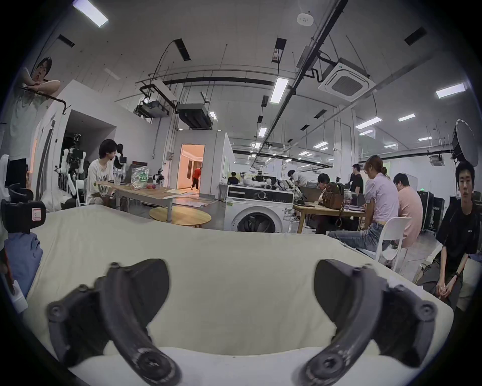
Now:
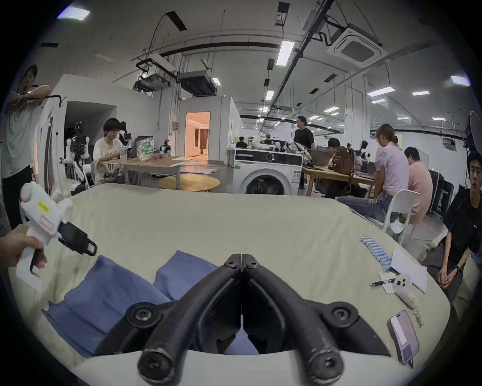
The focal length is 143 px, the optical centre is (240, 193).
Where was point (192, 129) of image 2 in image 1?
[185, 160]
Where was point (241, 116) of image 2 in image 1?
[234, 151]
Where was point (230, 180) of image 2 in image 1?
[220, 215]
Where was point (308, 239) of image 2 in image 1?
[301, 277]
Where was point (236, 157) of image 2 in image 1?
[228, 194]
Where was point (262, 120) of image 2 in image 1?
[254, 156]
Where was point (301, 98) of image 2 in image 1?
[292, 134]
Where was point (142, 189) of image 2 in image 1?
[133, 217]
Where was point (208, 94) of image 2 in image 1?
[204, 128]
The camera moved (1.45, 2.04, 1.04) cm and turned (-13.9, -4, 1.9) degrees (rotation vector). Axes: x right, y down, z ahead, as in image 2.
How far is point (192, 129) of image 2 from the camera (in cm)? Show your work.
In image 1: (185, 160)
Lens distortion: too large to triangulate
Depth ≈ 582.0 cm
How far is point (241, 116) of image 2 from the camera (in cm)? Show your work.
In image 1: (234, 151)
Lens distortion: too large to triangulate
Depth ≈ 681.2 cm
